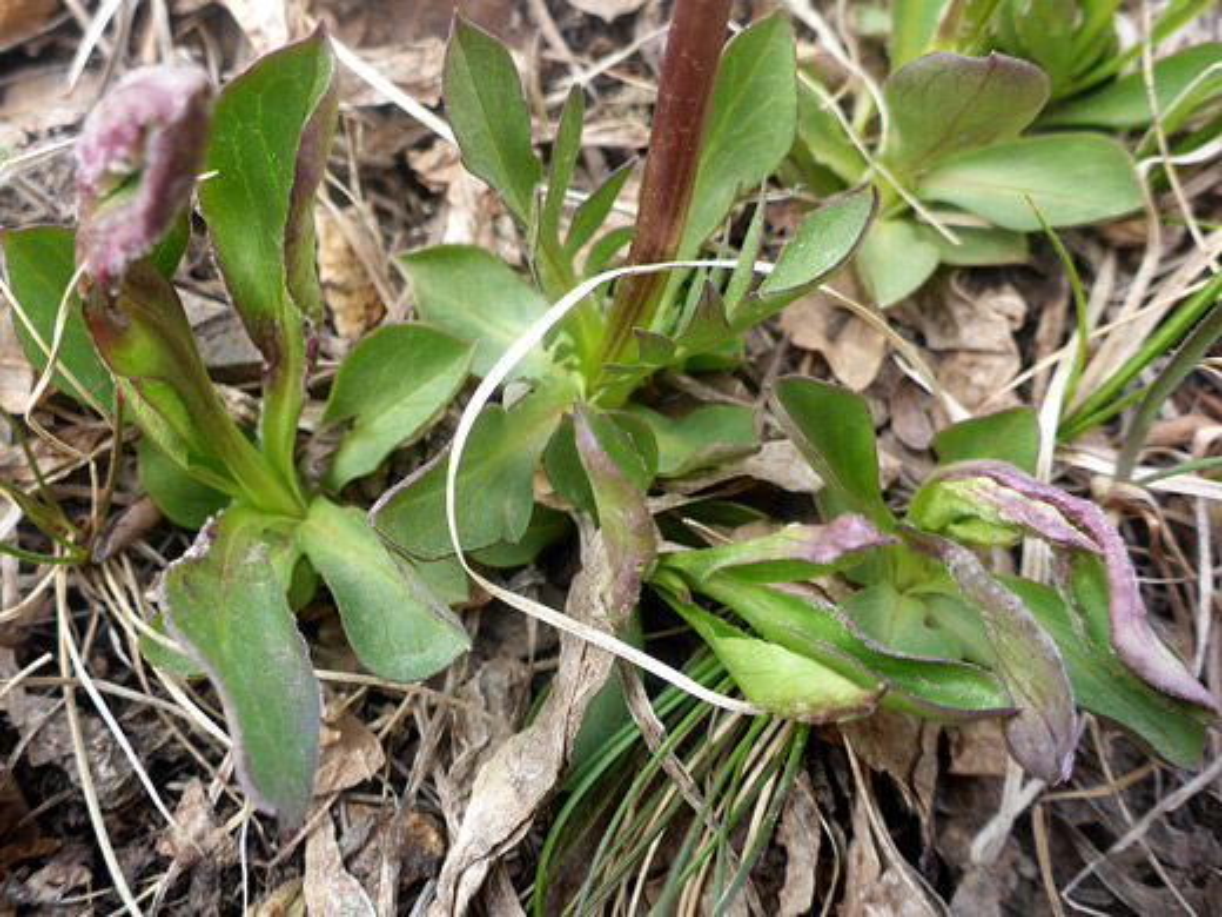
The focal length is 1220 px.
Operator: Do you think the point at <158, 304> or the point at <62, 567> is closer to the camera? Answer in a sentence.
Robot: The point at <158, 304> is the nearer one.
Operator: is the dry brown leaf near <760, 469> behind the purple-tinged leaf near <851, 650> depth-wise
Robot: Yes
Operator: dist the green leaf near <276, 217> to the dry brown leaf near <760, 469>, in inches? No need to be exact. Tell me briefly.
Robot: Around 3 in.
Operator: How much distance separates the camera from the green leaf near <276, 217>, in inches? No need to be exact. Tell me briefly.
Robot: 6 in, roughly.
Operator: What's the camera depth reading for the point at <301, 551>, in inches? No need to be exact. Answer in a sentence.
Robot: Its depth is about 6 in.
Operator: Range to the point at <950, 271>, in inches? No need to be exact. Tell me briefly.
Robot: 8 in, roughly.
